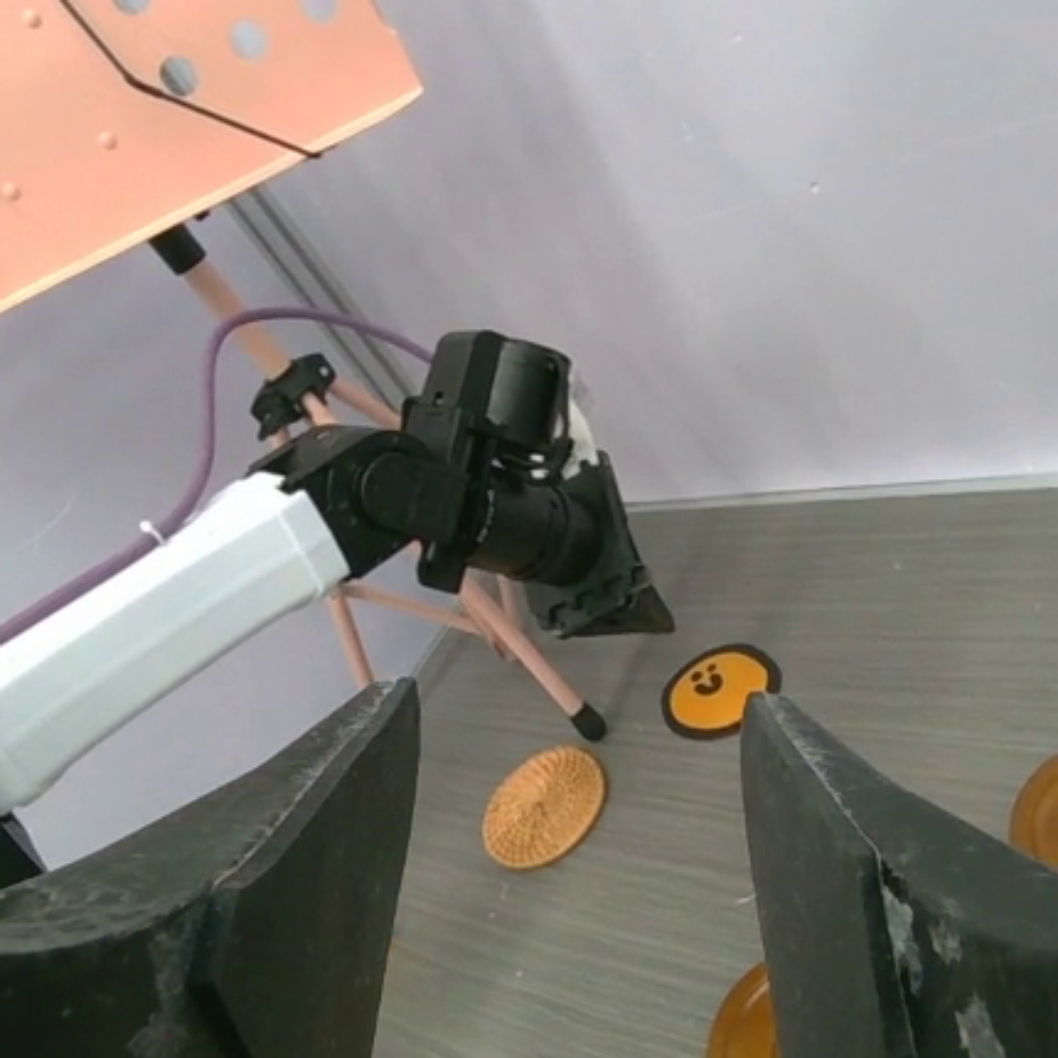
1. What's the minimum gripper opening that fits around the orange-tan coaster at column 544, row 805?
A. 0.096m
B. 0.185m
A
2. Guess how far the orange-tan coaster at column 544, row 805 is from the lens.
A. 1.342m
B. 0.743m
B
